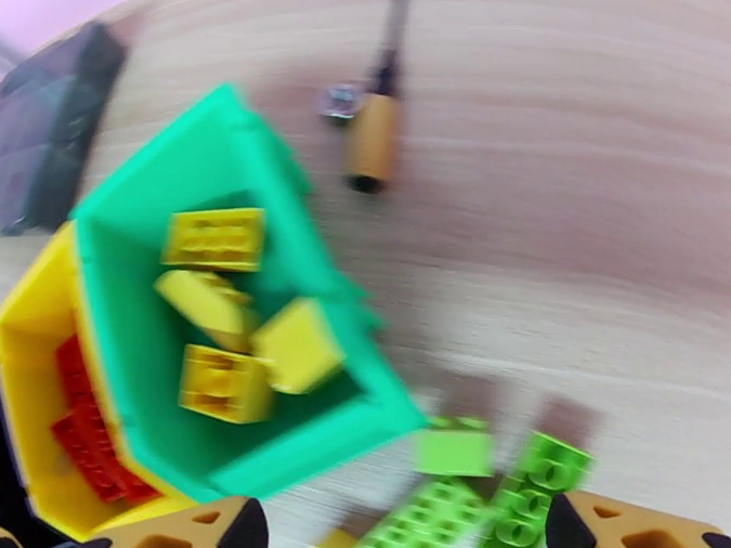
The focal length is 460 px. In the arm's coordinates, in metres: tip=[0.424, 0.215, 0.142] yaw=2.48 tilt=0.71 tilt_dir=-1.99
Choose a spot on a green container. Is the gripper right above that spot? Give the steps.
Green container: at (218, 158)
Spot straight below the gripper: (451, 456)
Gap right in the image ~ -0.119 m
Gap up in the image ~ 0.148 m
Image right, in the arm's axes = (cos(yaw), sin(yaw)) = (cos(2.48), sin(2.48)) = (-0.789, 0.614)
Image up, in the arm's axes = (-sin(yaw), cos(yaw)) = (-0.614, -0.789)
Move = gap right * image right + gap up * image up = -0.119 * (-0.789, 0.614) + 0.148 * (-0.614, -0.789) = (0.003, -0.190) m
Target = tip + move = (0.424, 0.215) + (0.003, -0.190) = (0.427, 0.025) m
Distance to move = sqrt(0.003**2 + (-0.190)**2) = 0.190 m
Lined up (within 0.02 m)? 0.190 >= 0.02, so no
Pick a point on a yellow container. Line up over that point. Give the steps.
Yellow container: at (43, 310)
Spot straight below the gripper: (451, 456)
Gap right in the image ~ -0.268 m
Gap up in the image ~ 0.069 m
Image right, in the arm's axes = (cos(yaw), sin(yaw)) = (cos(2.48), sin(2.48)) = (-0.789, 0.614)
Image up, in the arm's axes = (-sin(yaw), cos(yaw)) = (-0.614, -0.789)
Move = gap right * image right + gap up * image up = -0.268 * (-0.789, 0.614) + 0.069 * (-0.614, -0.789) = (0.169, -0.219) m
Target = tip + move = (0.424, 0.215) + (0.169, -0.219) = (0.593, -0.004) m
Distance to move = sqrt(0.169**2 + (-0.219)**2) = 0.277 m
Lined up already (within 0.02 m)? 0.277 >= 0.02, so no
